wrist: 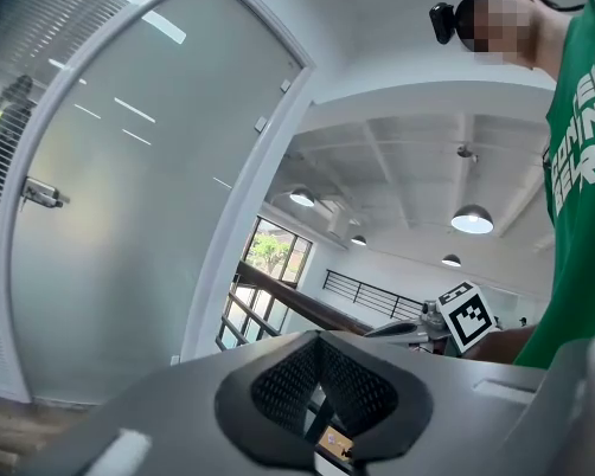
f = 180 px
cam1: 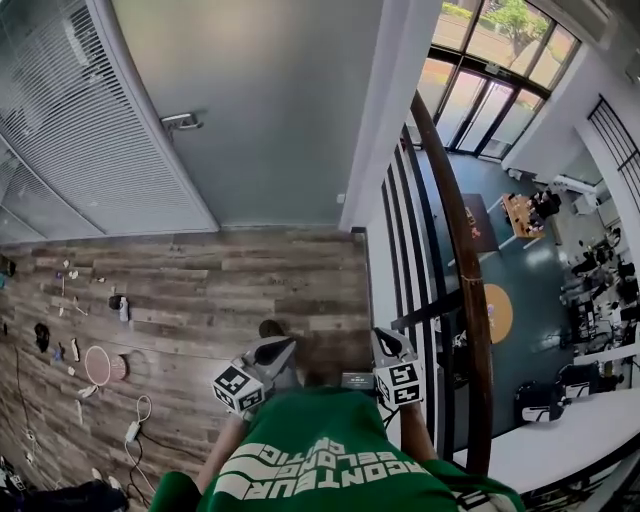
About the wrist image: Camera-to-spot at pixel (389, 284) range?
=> 17.3 ft.
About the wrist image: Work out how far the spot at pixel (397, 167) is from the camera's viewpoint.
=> 9.7 ft.
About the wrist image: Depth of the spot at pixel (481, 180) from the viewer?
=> 7.3 ft.
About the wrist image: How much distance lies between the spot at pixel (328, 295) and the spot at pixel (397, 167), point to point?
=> 16.7 ft.
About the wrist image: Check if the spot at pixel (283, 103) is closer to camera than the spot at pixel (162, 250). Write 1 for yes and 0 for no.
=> 0
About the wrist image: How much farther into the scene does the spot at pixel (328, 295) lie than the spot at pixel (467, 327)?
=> 20.9 ft.
